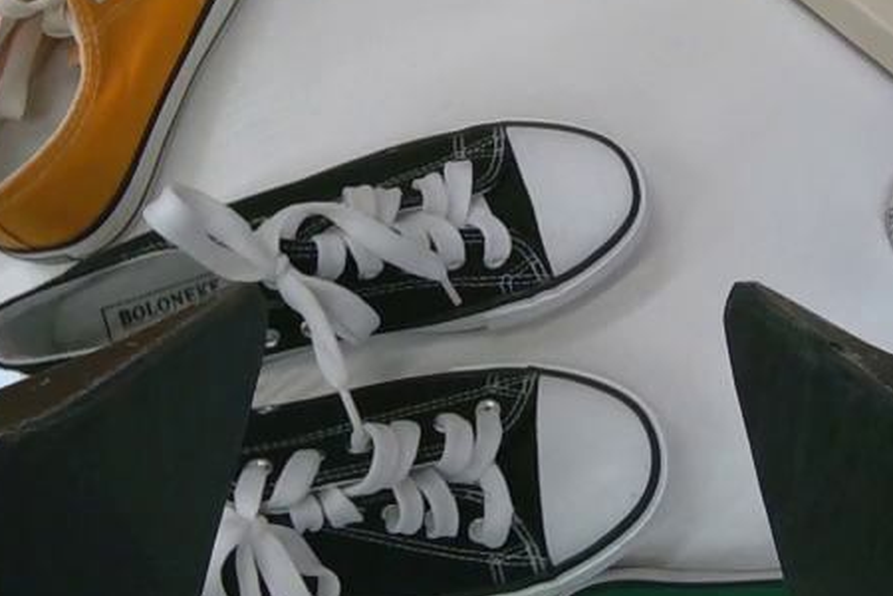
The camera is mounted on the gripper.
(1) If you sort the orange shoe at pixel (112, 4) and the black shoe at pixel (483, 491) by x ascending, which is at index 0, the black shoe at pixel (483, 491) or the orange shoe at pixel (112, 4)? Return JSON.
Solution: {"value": "the orange shoe"}
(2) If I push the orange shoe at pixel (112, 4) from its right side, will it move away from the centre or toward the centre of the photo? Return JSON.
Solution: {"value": "away from the centre"}
